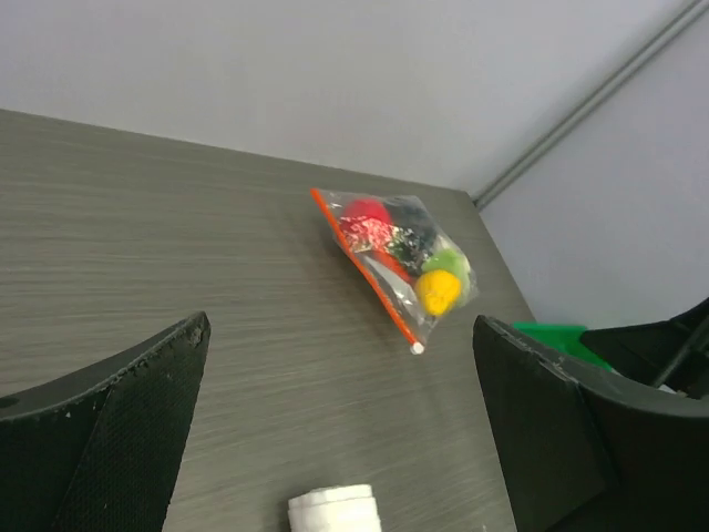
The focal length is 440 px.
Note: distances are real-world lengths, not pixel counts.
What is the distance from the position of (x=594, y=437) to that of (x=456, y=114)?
78.5 cm

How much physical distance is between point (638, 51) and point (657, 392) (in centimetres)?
92.3

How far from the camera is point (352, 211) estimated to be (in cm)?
60.1

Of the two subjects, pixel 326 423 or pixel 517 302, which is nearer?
pixel 326 423

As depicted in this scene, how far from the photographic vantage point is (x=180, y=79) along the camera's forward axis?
561 millimetres

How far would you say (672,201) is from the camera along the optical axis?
733 mm

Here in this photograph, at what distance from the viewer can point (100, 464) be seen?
0.079 meters

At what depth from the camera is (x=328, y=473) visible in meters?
0.468

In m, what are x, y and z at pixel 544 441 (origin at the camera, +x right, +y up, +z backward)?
(0.042, -0.038, -0.096)

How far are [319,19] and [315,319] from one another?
38.3 centimetres

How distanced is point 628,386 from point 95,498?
0.332 feet

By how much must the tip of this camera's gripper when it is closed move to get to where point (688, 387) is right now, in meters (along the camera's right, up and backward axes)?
(0.283, -0.082, -0.212)

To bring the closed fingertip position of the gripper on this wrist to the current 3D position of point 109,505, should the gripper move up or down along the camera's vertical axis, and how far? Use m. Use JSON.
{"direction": "down", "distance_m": 0.027}

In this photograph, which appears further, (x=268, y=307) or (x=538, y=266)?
(x=538, y=266)

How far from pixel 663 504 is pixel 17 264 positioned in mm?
517

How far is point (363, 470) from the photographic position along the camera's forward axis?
492 millimetres

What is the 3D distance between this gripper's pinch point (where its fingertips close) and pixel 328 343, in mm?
420

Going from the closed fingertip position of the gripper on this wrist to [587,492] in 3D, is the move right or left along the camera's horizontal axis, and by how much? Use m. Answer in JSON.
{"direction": "right", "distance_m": 0.046}

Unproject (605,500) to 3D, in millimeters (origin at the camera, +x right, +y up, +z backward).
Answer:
(43, -40, -74)

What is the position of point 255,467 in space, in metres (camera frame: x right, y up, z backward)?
(-0.100, -0.199, -0.432)

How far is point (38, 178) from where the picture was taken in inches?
18.72

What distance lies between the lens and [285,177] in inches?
27.15

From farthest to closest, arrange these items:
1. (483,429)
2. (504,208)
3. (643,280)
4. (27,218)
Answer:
1. (504,208)
2. (643,280)
3. (483,429)
4. (27,218)

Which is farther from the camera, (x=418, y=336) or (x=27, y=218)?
(x=418, y=336)

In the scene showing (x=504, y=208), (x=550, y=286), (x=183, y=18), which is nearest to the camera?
(x=183, y=18)

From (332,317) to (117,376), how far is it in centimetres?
49.7

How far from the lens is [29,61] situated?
0.486 meters
